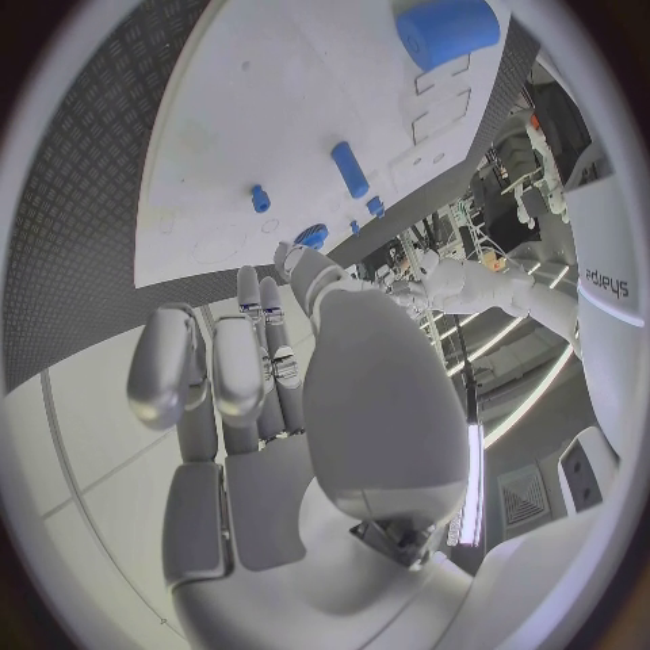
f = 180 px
How far from the camera would you say pixel (271,210) is? Report lengths in millimetres. Reply in plain English.
Approximately 175 mm.
How much distance lies between pixel (420,192) and pixel (301,129), point to point? Report lengths in millimetres. Reply in plain English.
Around 374 mm, point to point.
How far is pixel (400,155) from where the picture was taken? Report lengths in millimetres. Reply in plain English.
173 mm or so.
